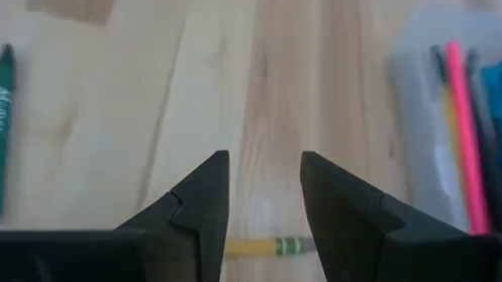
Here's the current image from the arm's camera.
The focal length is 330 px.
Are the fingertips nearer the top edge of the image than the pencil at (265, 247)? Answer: yes
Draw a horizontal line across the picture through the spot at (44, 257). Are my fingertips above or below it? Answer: above
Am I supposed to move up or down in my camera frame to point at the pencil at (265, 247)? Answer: down
